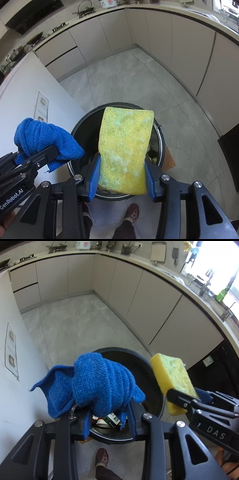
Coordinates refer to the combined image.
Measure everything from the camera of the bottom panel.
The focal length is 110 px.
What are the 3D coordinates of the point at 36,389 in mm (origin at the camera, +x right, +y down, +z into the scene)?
(-317, 108, 335)

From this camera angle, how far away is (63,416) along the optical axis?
0.225 feet

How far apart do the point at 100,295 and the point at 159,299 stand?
1.031 m

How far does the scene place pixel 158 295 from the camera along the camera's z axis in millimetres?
810

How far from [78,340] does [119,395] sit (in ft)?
3.696

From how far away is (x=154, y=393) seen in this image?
298 millimetres

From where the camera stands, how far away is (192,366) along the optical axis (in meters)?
0.818

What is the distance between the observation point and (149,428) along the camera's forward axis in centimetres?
6.2

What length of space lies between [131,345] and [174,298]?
0.698m

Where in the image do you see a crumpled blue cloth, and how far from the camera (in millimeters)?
(100,386), 76 millimeters

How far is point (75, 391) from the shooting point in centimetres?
7.1

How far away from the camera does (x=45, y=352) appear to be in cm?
93.6

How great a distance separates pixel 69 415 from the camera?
2.75 inches

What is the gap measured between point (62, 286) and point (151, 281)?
1.253 meters

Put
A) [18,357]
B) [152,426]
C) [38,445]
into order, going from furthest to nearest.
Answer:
[18,357]
[152,426]
[38,445]

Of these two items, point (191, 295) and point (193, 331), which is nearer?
point (191, 295)

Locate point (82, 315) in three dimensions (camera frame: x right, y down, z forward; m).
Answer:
(-0.468, -0.587, 1.314)

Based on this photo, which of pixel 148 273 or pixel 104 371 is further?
pixel 148 273
